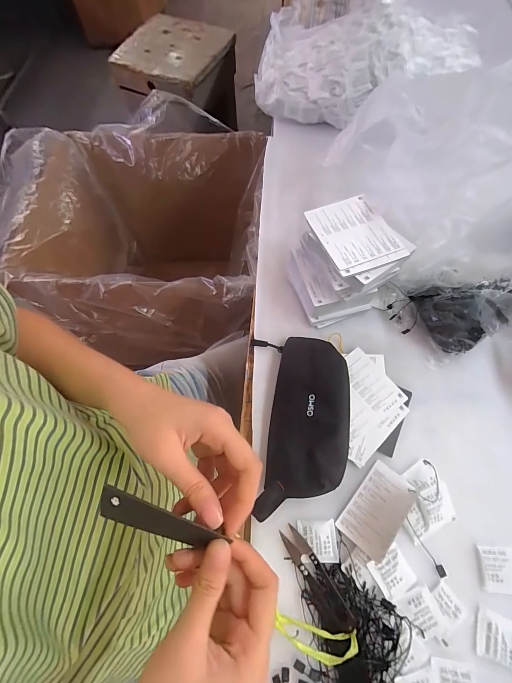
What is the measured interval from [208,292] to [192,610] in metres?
0.55

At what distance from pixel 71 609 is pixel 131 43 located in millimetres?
1711

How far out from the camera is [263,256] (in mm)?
503

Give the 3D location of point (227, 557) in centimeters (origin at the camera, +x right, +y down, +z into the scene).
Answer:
(-1.8, 14.0, 19.9)

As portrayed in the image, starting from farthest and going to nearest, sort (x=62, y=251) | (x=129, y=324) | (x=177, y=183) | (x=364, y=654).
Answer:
(x=62, y=251)
(x=177, y=183)
(x=129, y=324)
(x=364, y=654)

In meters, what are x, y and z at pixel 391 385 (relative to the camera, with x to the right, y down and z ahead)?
(0.176, 0.057, 0.396)

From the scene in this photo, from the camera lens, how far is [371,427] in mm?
378

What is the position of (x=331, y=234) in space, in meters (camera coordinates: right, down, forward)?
(0.095, -0.135, 0.385)

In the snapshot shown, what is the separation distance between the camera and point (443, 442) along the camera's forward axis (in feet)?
1.23

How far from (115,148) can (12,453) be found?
0.93 meters

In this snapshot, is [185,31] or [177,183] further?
[185,31]

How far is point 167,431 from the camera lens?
0.700 ft

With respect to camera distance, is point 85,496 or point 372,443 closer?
point 85,496

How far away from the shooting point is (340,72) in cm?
54.8

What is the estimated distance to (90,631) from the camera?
0.24 meters

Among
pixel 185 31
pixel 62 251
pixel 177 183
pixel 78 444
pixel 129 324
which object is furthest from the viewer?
pixel 185 31

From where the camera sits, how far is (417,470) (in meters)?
0.36

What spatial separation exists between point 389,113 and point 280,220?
0.662ft

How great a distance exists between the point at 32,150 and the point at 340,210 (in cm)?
89.7

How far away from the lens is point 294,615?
306 mm

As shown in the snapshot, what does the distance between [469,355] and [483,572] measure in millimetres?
245

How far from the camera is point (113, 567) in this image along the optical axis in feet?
0.82

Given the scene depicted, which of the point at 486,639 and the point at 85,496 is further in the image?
the point at 486,639
